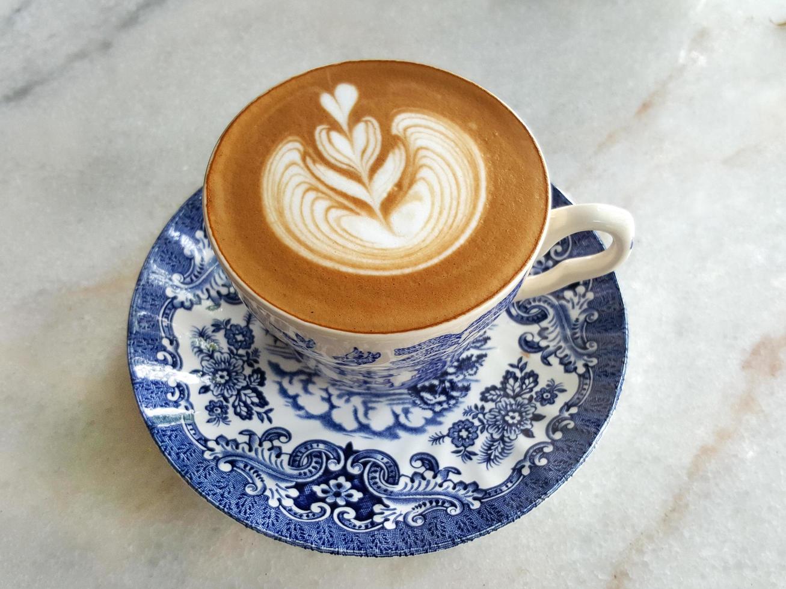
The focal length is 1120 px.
Judging by eye, the cup handle @ x=581, y=264 is 31 cm from the camera.
The distance separating the cup rim @ x=400, y=332 and the cup handle @ x=581, y=264 is roughly 7 cm.
The coffee cup @ x=388, y=218 lies at roughly 29 cm from the camera.
The camera sees the saucer @ x=368, y=439 at a depth of 32 cm.
From point x=140, y=62 to the coffee cup @ x=388, y=218 it is 17 cm.
